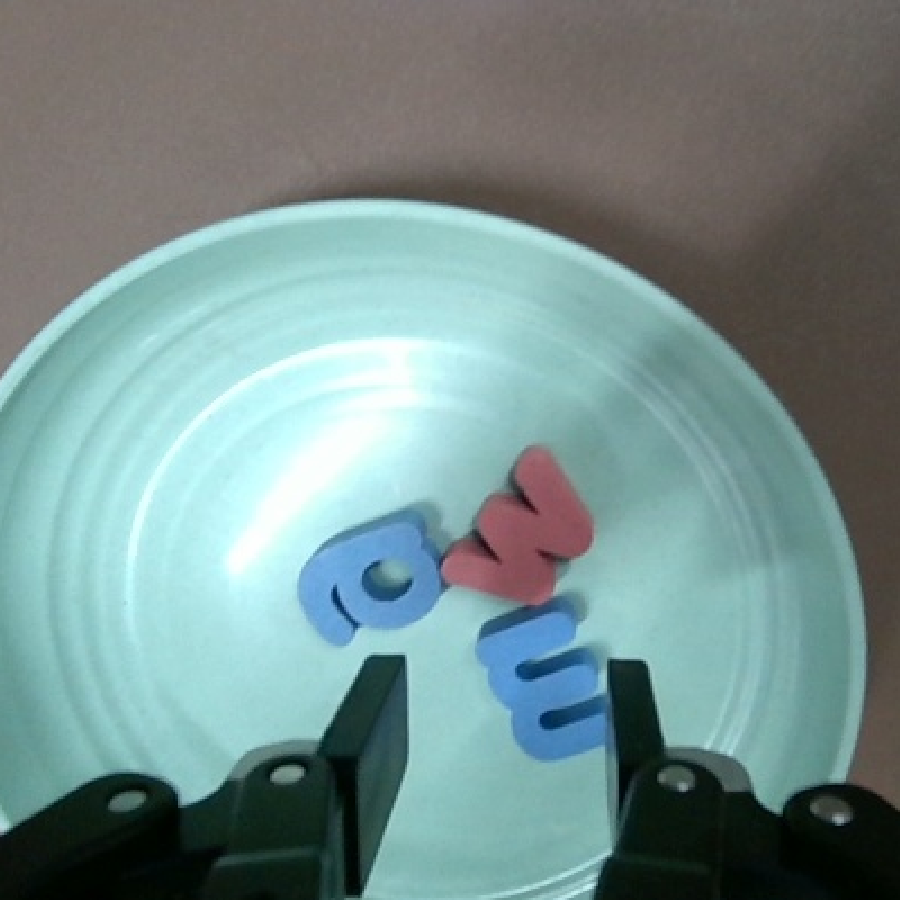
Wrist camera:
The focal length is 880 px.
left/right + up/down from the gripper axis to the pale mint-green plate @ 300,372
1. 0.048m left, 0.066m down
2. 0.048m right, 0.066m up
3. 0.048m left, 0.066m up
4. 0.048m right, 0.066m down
3. 0.048m left, 0.066m up
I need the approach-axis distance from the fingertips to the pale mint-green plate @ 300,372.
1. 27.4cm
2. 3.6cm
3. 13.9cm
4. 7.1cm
2. 3.6cm
